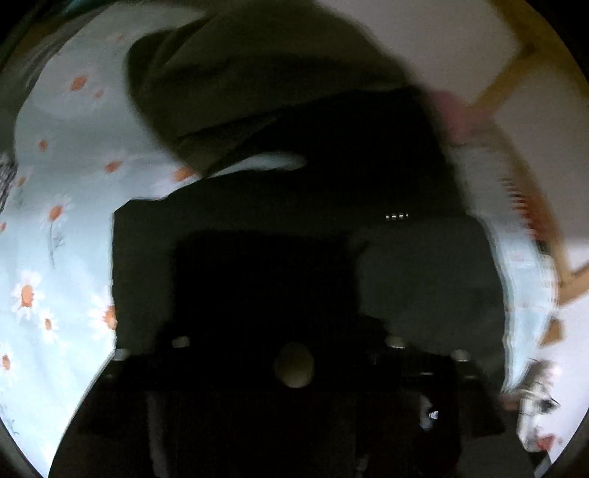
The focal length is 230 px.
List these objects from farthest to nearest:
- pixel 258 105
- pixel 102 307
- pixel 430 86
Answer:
1. pixel 430 86
2. pixel 258 105
3. pixel 102 307

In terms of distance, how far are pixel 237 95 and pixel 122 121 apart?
13.7 cm

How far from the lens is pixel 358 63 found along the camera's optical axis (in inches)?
7.18

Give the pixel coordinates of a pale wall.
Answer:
(460, 47)

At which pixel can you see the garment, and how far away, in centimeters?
[239,84], 16.7 centimeters

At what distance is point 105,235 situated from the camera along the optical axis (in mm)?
158

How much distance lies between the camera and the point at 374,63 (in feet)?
0.612

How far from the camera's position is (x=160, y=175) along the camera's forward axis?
0.660 feet

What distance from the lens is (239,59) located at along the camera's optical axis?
0.153 m

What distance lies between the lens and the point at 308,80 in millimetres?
181

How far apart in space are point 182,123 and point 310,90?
0.436 feet

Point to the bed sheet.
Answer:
[56, 228]

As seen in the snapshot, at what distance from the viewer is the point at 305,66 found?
0.173 m

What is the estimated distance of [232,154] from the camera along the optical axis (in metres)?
0.213

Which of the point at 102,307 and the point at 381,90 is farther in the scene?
the point at 381,90

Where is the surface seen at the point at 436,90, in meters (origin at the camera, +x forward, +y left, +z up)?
(0.598, -0.582, 0.624)

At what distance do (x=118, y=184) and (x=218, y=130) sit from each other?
0.123 m

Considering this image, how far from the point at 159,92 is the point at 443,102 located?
0.936 metres

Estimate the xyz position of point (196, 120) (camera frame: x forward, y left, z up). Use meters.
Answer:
(0.181, 0.093, 0.122)

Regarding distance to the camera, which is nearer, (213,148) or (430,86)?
(213,148)
